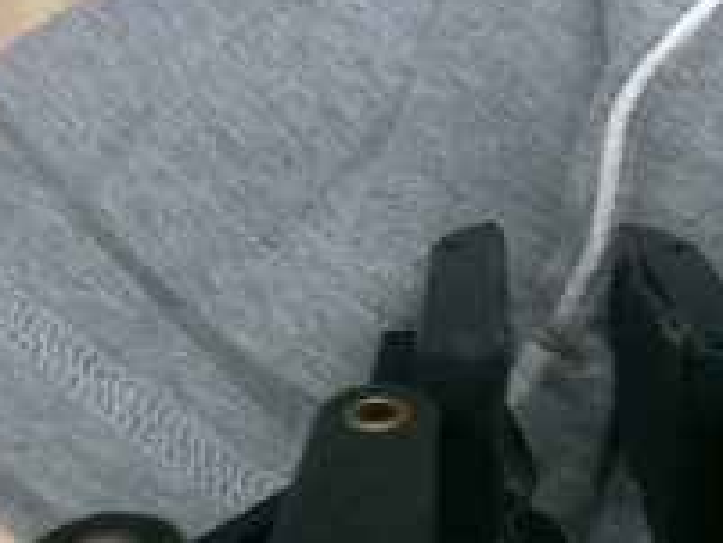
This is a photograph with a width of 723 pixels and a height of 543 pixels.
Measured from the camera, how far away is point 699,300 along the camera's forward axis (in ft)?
0.253

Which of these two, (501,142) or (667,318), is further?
(501,142)

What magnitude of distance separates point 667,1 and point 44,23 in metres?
0.111

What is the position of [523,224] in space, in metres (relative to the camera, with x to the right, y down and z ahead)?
(0.024, -0.007, 0.114)

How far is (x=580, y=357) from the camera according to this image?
95 mm

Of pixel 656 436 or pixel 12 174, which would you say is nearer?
pixel 656 436

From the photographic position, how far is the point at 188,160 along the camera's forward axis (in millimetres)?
122

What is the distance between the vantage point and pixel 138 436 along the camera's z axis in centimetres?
9.9

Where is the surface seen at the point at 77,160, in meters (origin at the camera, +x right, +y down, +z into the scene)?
(-0.047, -0.019, 0.139)

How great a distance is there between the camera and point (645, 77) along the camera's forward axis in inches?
4.63

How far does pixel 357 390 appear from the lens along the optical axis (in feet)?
0.245

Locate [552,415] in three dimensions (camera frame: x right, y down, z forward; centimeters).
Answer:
(2.3, 1.7, 9.2)

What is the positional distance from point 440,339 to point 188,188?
0.184 ft

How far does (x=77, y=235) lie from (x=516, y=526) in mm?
85

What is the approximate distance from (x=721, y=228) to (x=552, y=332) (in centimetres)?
3.2

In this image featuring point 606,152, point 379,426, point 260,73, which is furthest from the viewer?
point 260,73

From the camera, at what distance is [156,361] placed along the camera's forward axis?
0.337ft

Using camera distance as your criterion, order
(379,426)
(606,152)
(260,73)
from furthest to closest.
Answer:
(260,73), (606,152), (379,426)

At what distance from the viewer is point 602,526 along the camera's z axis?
0.293 feet

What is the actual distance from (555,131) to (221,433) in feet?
0.215

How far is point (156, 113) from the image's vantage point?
141 millimetres

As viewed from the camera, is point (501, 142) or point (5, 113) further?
point (5, 113)
